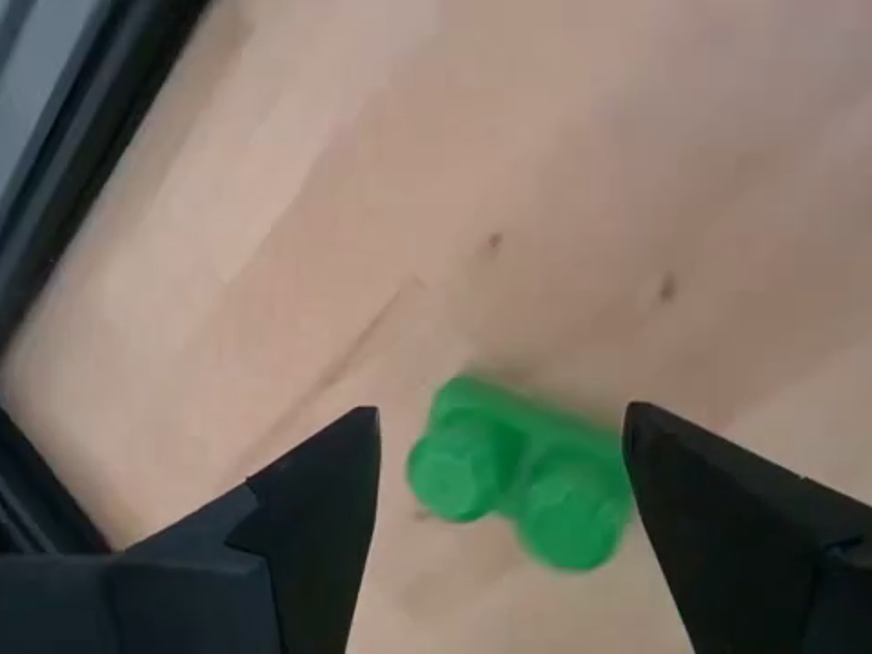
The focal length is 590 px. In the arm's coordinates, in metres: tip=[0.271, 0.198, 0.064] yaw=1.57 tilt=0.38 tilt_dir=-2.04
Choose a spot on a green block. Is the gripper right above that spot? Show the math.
Green block: at (511, 456)
Where the gripper would land: (563, 357)
Gap right in the picture: about -0.009 m
Gap up in the picture: about -0.023 m
Picture right, in the arm's axes = (cos(yaw), sin(yaw)) = (cos(1.57), sin(1.57)) = (0.001, 1.000)
Picture up, in the arm's axes = (-sin(yaw), cos(yaw)) = (-1.000, 0.001)
Move = gap right * picture right + gap up * picture up = -0.009 * (0.001, 1.000) + (-0.023) * (-1.000, 0.001) = (0.023, -0.009) m
Target = tip + move = (0.271, 0.198) + (0.023, -0.009) = (0.294, 0.189) m
Length of the move = sqrt(0.023^2 + (-0.009)^2) = 0.025 m
Lined up (within 0.02 m)? 0.025 >= 0.02, so no
